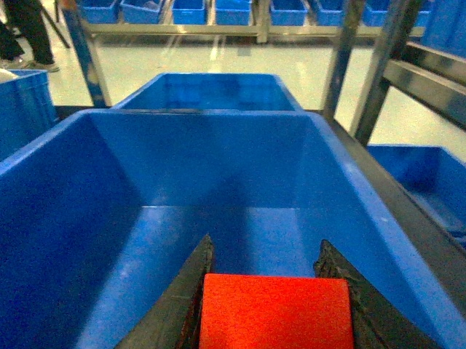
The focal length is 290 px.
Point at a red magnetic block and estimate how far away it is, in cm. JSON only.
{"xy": [250, 312], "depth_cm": 6.6}
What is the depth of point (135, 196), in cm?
49.7
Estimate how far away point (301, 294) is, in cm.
6.9
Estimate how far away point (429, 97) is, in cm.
57.6
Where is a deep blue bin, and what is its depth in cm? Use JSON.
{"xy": [169, 91], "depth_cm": 81.9}
